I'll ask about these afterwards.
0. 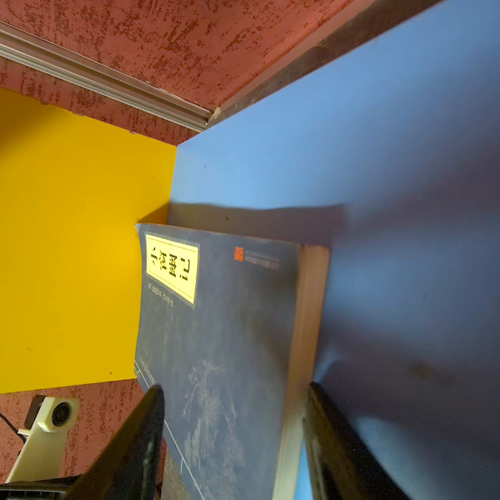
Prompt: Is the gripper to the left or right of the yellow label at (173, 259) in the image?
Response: right

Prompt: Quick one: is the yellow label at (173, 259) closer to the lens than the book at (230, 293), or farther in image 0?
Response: farther

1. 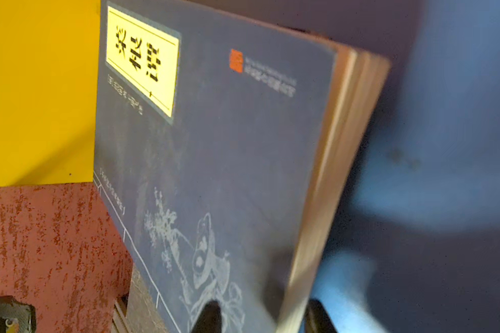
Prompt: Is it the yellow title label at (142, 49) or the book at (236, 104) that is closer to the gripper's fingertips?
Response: book

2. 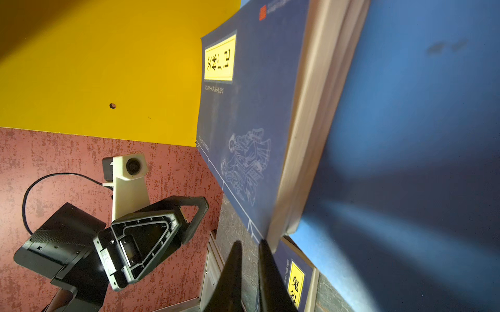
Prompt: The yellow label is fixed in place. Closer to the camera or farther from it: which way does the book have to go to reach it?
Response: farther

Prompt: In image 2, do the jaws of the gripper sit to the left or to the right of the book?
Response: left

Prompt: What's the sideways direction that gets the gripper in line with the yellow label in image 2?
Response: left

